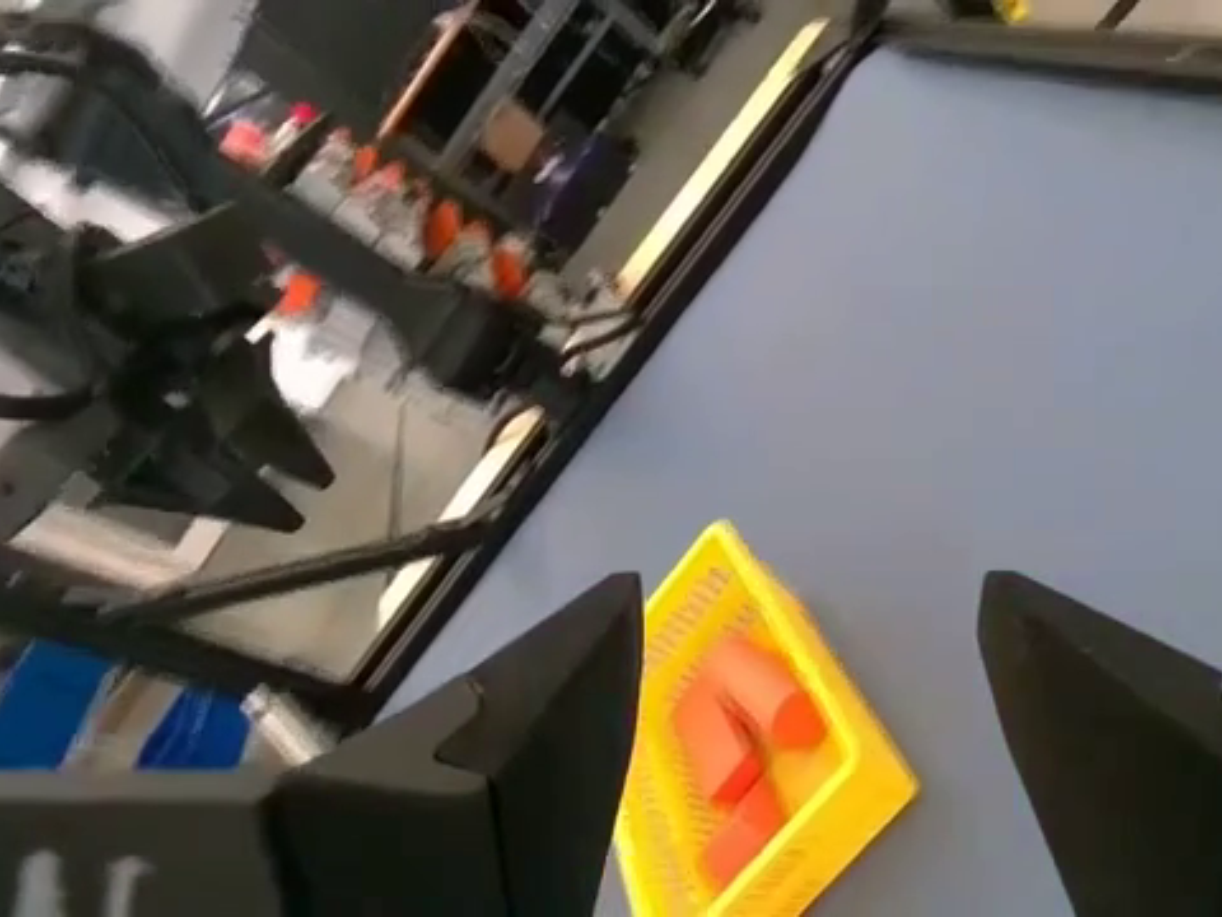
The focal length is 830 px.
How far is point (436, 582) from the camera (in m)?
0.75
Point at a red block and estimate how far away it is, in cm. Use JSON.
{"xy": [719, 750], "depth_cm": 36.6}
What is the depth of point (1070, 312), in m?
0.36
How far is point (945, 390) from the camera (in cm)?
39.9
